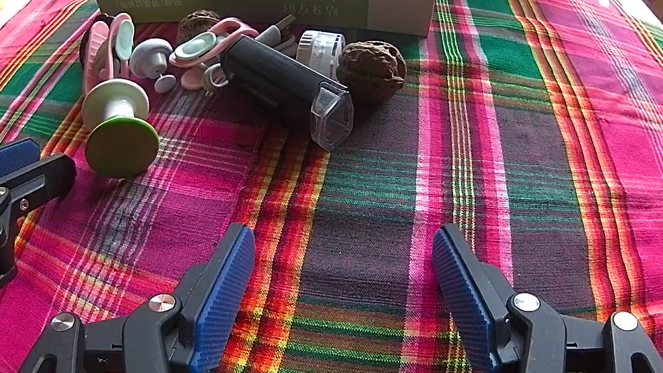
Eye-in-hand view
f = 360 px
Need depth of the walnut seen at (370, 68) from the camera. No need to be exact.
About 16 cm.

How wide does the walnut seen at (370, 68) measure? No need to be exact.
About 3 cm.

